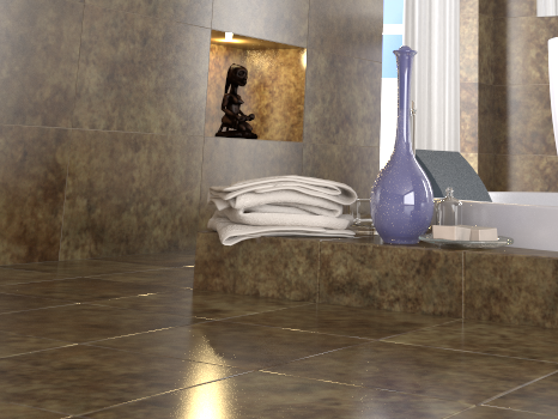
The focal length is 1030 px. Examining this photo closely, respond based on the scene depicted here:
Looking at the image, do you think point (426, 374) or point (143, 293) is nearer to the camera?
point (426, 374)

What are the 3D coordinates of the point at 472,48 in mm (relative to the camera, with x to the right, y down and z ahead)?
(993, -796, 5311)

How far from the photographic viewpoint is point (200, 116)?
3509 millimetres

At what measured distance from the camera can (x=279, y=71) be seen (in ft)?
13.3

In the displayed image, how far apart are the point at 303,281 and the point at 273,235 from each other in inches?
5.3

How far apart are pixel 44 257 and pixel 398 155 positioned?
1.20 m

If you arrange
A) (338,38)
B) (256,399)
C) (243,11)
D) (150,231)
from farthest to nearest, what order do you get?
(338,38), (243,11), (150,231), (256,399)

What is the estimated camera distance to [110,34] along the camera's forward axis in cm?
314

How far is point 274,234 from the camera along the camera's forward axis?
2.37 m

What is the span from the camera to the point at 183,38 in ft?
11.2

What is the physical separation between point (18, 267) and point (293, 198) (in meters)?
0.87

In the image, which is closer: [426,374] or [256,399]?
[256,399]

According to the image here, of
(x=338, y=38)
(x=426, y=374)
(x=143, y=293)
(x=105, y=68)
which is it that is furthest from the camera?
(x=338, y=38)

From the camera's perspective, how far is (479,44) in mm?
5305

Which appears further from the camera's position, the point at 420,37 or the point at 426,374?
the point at 420,37

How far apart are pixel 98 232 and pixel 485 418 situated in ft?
6.69

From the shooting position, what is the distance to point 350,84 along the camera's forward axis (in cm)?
427

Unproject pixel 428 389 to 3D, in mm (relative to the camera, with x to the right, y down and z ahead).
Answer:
(195, 224, 1448)

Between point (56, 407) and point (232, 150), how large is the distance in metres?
2.38

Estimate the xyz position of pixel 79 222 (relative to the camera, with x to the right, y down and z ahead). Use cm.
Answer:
(-56, 2, 311)

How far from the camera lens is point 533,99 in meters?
5.34

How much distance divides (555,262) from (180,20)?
1767 millimetres

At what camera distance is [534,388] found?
4.81 feet
